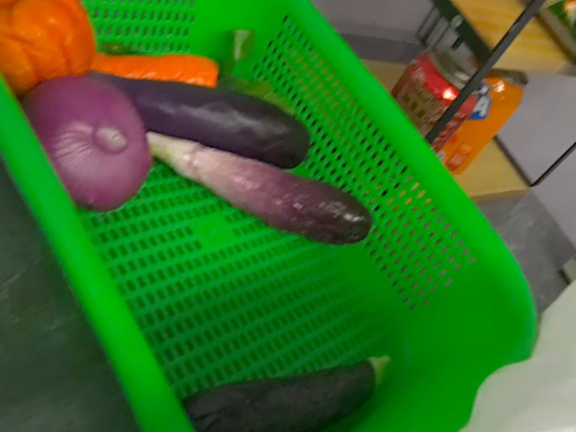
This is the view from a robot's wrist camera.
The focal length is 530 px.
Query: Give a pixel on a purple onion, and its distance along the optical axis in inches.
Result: column 88, row 141, 12.2 inches
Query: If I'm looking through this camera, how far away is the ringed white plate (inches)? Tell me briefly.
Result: I can't find the ringed white plate in this picture.
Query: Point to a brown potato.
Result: This photo doesn't show any brown potato.
